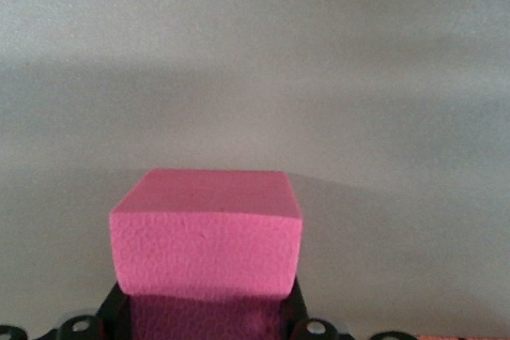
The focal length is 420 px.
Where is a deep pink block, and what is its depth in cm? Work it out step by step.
Location: (206, 241)
Opposite edges: (117, 277), (293, 281)
Size in the image = √((293 - 117)² + (281 - 277)²) = 176 px
Real size ≈ 5.6 cm
Depth = focal length × real size / size in the image = 420 × 5.6 / 176 = 13.4 cm
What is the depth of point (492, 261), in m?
0.193
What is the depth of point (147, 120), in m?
0.180
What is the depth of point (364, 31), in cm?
17.0
